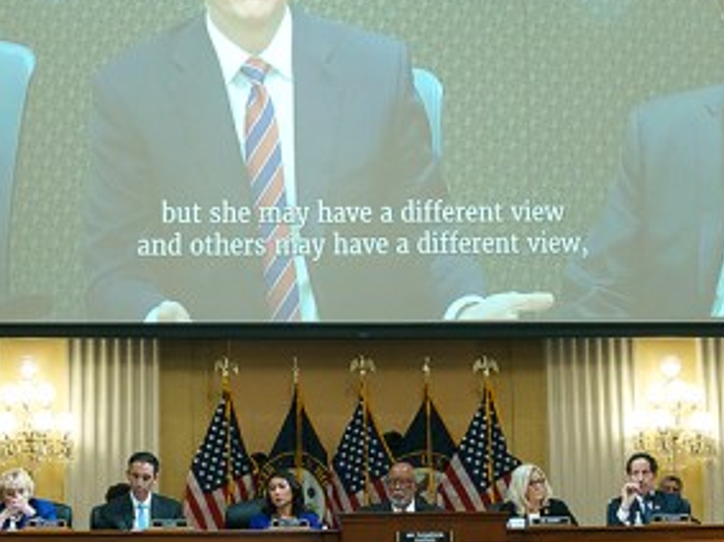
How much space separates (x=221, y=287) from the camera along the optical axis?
37.5 ft

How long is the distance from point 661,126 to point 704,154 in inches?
15.0

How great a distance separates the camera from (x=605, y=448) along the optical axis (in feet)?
40.5

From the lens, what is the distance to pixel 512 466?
471 inches

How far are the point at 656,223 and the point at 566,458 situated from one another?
1.90 meters

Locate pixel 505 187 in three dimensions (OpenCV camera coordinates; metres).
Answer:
(1.03, -0.59, 11.79)

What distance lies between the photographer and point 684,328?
11.8 m

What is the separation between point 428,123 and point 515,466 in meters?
2.59

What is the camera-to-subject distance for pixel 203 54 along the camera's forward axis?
11.7m

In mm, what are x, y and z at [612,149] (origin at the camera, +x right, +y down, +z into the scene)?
(1827, -877, 11974)

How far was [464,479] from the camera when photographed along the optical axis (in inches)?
464

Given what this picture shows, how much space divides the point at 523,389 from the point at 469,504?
1.13 meters

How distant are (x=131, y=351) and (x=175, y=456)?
855mm

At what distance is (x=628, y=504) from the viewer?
10.2 m

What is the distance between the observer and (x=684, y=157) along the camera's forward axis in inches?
474

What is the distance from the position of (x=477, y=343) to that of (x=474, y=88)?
6.35ft

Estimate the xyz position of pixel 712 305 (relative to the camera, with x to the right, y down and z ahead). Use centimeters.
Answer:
(255, 26, 1184)

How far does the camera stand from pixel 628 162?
11985mm
